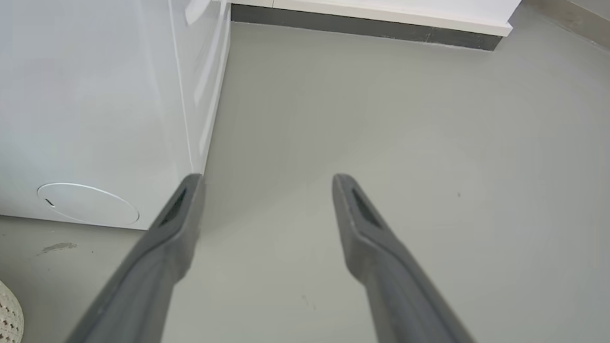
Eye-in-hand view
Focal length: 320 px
please estimate depth for pixel <28, 175>
Answer in centimeters.

30.4 centimetres.

Tell me which of the round cover at <88, 202> and pixel <563, 306> is more distant from the lens.

Pixel <563, 306>.

Next: pixel <319, 91> or pixel <366, 171>, which is closer to the camera?

Pixel <366, 171>.

how much behind pixel <205, 4> is pixel <328, 256>
Answer in centimeters.

9.1 centimetres.

depth from camera for pixel <309, 239>
Answer in centimeters.

48.6 centimetres.

